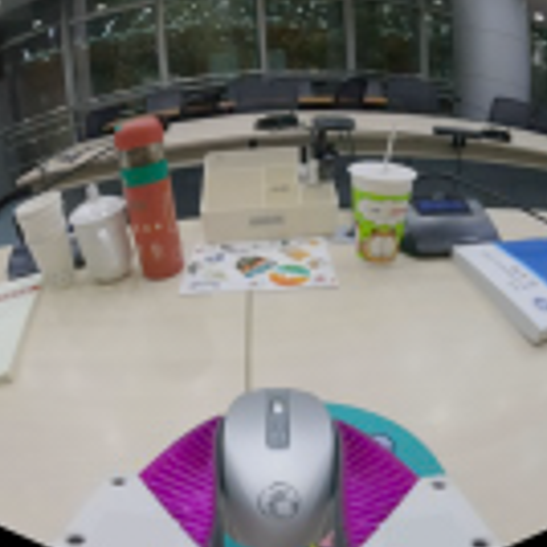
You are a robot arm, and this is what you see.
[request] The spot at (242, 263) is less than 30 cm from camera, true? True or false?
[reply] false
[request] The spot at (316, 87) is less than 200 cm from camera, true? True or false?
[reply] false
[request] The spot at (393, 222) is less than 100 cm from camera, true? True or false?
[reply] true
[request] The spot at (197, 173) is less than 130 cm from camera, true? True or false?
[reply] false
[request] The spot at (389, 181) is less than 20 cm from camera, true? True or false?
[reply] false
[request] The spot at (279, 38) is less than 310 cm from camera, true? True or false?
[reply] false
